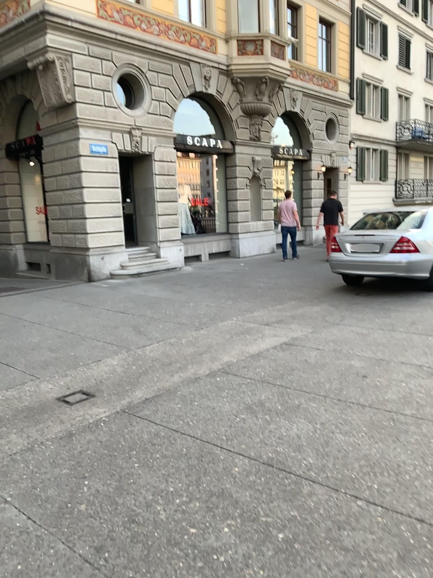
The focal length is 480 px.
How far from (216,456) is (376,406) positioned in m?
1.33

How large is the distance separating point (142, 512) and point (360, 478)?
117 cm

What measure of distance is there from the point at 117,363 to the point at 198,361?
841mm

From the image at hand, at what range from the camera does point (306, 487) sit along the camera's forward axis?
2.55 metres

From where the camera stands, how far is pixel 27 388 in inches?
171

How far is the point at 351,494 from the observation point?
8.09 feet

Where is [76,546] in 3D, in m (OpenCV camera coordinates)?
(-0.64, 1.18, 2.20)

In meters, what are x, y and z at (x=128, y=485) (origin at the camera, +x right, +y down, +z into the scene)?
(-0.49, 1.10, 2.67)

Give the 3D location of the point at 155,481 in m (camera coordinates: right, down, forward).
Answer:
(-0.35, 1.08, 2.69)

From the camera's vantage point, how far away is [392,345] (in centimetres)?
498

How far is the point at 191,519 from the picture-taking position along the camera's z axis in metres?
2.33

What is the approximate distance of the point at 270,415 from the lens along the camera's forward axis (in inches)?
137

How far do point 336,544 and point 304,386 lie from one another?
1.94 m

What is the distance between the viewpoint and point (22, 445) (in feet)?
10.6

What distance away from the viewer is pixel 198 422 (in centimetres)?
344

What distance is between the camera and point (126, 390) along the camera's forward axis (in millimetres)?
4164
